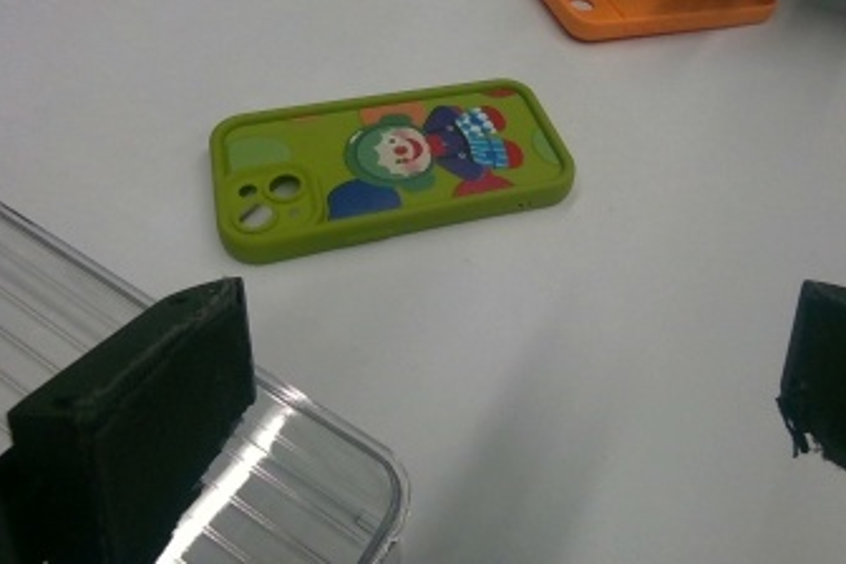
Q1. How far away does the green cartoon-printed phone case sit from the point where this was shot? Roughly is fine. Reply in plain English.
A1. 0.23 m.

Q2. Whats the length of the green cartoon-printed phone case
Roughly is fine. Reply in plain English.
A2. It measures roughly 0.15 m.

